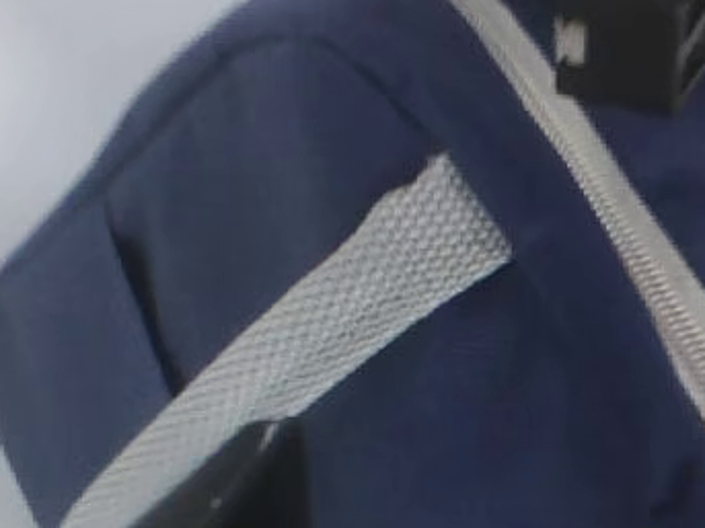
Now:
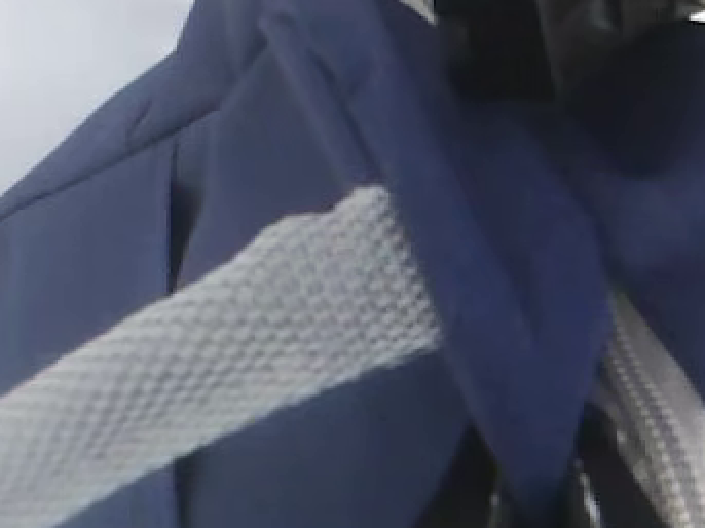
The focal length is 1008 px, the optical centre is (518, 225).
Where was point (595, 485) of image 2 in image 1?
on the gripper
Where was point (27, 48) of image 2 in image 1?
[48, 61]
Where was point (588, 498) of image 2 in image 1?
on the gripper
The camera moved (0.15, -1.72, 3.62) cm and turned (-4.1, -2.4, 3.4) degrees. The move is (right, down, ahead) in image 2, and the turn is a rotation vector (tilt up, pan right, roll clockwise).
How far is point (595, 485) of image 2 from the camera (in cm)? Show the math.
Match in image 1: it moves with the camera, so can't triangulate
Estimated depth ≈ 9.7 cm
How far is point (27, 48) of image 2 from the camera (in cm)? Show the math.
Match in image 1: (48, 61)
Lens distortion: small
With the camera's turn undone = (48, 61) rotated by (4.1, 2.4, -3.4) degrees = (82, 17)
Parallax in x = 82 - 27 = 55 px
Pixels from centre = 82 - 518 = -436 px
Depth = (focal length · move right - pixels from centre · move ahead) / parallax = (1008 · 0.15 - (-436) · 3.62) / 55 = (151.2 - (-1578.32)) / 55 = 1729.52 / 55 = 31.4 cm
